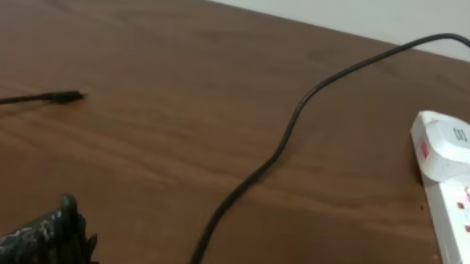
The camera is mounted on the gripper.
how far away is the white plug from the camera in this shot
Around 33.9 centimetres.
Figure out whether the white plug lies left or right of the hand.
Easy: right.
